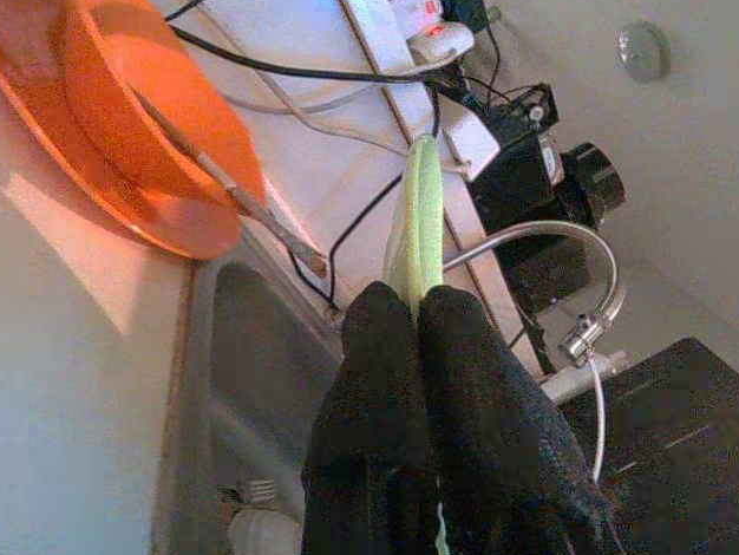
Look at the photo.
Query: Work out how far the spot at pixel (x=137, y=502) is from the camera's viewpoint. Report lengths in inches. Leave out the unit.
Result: 7.2
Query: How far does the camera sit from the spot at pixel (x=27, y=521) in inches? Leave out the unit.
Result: 5.5
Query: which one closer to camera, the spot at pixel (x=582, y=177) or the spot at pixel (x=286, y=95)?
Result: spot at pixel (x=286, y=95)
